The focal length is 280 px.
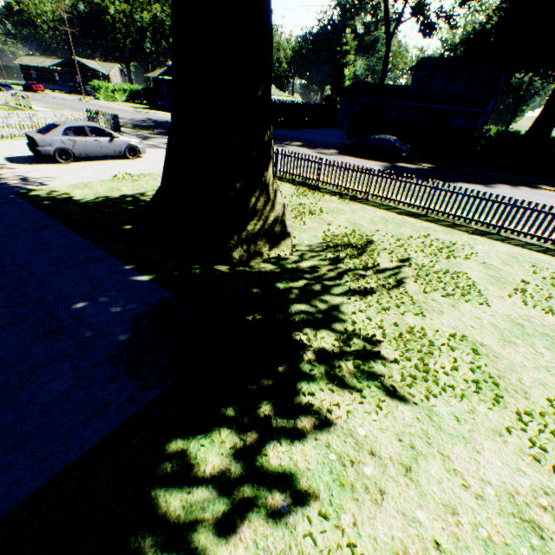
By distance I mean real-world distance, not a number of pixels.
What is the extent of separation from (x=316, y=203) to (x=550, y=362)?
832 cm

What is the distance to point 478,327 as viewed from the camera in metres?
5.50

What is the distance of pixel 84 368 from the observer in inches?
155

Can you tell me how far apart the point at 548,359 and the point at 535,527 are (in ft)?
10.5

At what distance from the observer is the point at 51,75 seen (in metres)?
67.4

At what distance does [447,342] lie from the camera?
16.4 feet

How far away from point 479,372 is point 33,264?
8.79m

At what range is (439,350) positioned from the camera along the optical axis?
486 centimetres

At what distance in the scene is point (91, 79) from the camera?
225ft

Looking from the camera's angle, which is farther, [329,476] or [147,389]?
[147,389]

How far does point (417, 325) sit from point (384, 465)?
114 inches

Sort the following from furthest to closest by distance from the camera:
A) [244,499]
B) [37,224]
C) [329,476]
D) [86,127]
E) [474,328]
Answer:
[86,127]
[37,224]
[474,328]
[329,476]
[244,499]

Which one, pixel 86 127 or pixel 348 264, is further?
pixel 86 127

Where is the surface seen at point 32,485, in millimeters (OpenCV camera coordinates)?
(-2442, 2070, 2766)

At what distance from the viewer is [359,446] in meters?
3.37

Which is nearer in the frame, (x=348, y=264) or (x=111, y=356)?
(x=111, y=356)

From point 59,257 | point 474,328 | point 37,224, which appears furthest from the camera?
point 37,224

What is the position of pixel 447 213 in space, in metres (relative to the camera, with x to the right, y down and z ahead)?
(6.65, -2.49, 10.84)

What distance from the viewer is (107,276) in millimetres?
5809

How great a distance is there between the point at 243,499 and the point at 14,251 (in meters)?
7.19

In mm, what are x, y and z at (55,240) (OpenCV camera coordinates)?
(-5489, -909, 6848)

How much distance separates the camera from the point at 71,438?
3.15 meters

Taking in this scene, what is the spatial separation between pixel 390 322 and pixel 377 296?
2.68 feet
